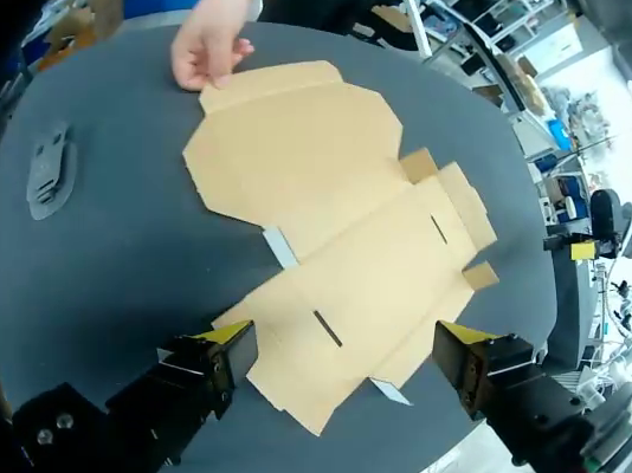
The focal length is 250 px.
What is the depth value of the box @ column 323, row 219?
roughly 9.6 inches
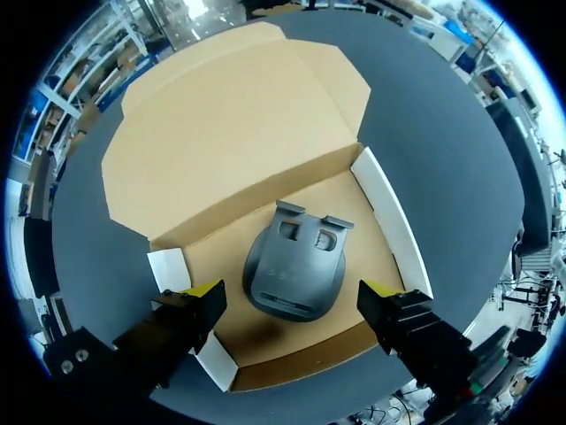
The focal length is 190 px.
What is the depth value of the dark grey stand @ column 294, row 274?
roughly 5.3 inches
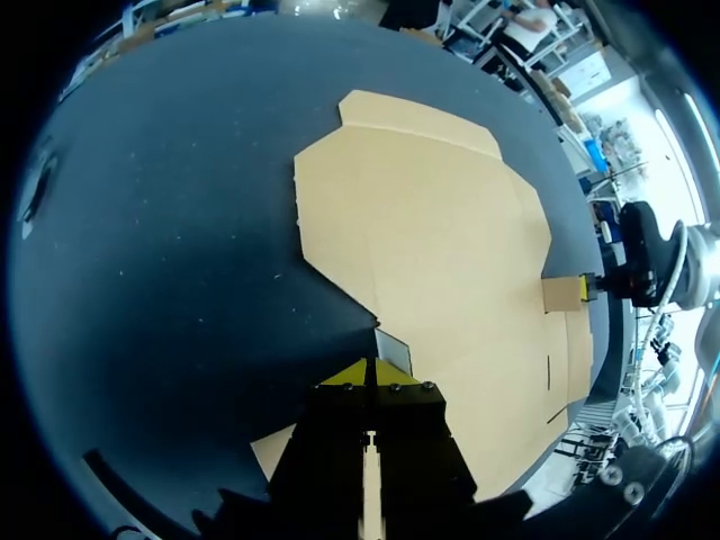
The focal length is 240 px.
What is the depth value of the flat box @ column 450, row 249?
roughly 6.4 inches
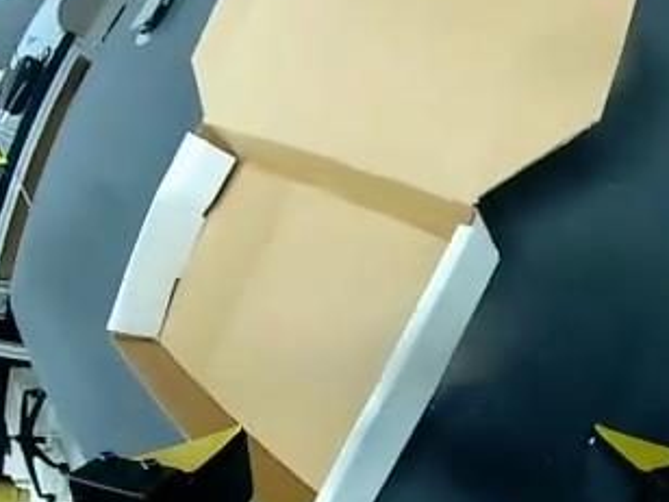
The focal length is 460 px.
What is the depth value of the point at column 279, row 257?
roughly 10.0 inches
